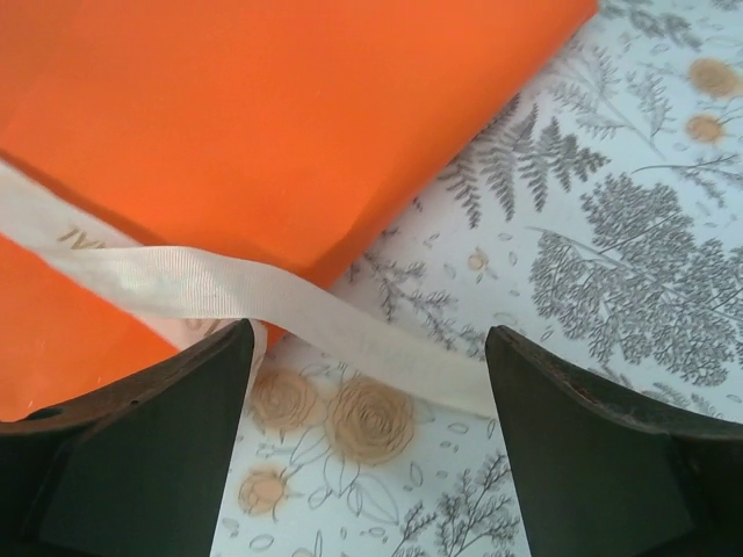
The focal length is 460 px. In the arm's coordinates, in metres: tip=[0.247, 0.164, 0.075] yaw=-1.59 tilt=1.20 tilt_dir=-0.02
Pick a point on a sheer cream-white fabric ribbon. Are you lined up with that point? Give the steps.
Sheer cream-white fabric ribbon: pixel (174, 289)
Where the gripper would land if it went straight down: (367, 363)
Offset right in the image ≈ -0.075 m
Offset up in the image ≈ 0.022 m
Image right, in the arm's axes = (cos(yaw), sin(yaw)) = (cos(-1.59), sin(-1.59)) = (-0.019, -1.000)
Image up, in the arm's axes = (-sin(yaw), cos(yaw)) = (1.000, -0.019)
Move = offset right · image right + offset up · image up = -0.075 · (-0.019, -1.000) + 0.022 · (1.000, -0.019) = (0.023, 0.075) m
Goal = tip + move = (0.247, 0.164) + (0.023, 0.075) = (0.270, 0.239) m
Distance to move = √(0.023² + 0.075²) = 0.078 m
Lined up (within 0.02 m)? 0.078 ≥ 0.02, so no
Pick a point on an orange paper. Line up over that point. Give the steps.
Orange paper: pixel (264, 130)
Where the gripper would land if it went straight down: (367, 363)
Offset right in the image ≈ -0.049 m
Offset up in the image ≈ 0.101 m
Image right, in the arm's axes = (cos(yaw), sin(yaw)) = (cos(-1.59), sin(-1.59)) = (-0.019, -1.000)
Image up, in the arm's axes = (-sin(yaw), cos(yaw)) = (1.000, -0.019)
Move = offset right · image right + offset up · image up = -0.049 · (-0.019, -1.000) + 0.101 · (1.000, -0.019) = (0.102, 0.047) m
Goal = tip + move = (0.247, 0.164) + (0.102, 0.047) = (0.349, 0.211) m
Distance to move = √(0.102² + 0.047²) = 0.112 m
Already lined up (within 0.02 m)? 0.112 ≥ 0.02, so no
